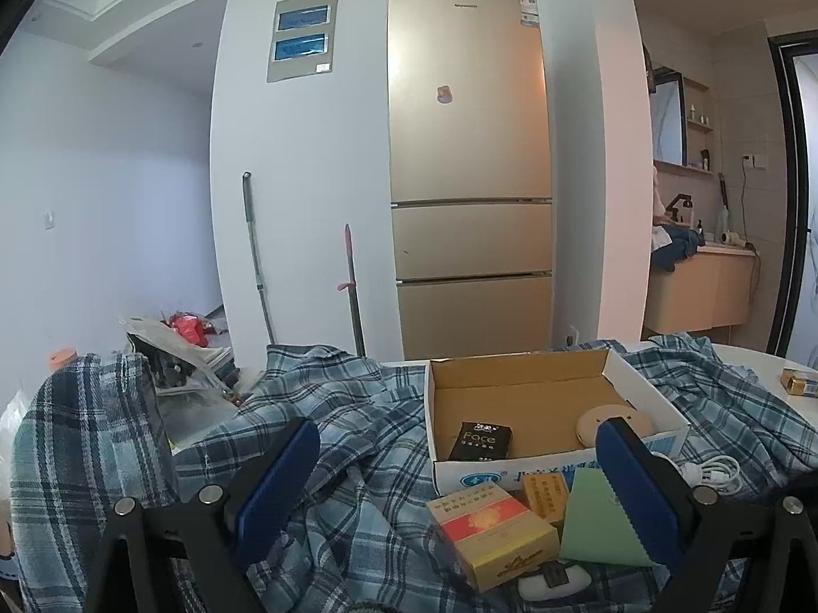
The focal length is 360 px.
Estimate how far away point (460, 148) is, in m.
1.010
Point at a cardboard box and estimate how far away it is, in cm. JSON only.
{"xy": [498, 537], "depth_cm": 18.1}
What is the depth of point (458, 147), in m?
1.007
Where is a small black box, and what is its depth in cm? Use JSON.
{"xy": [479, 441], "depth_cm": 30.0}
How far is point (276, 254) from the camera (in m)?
1.499
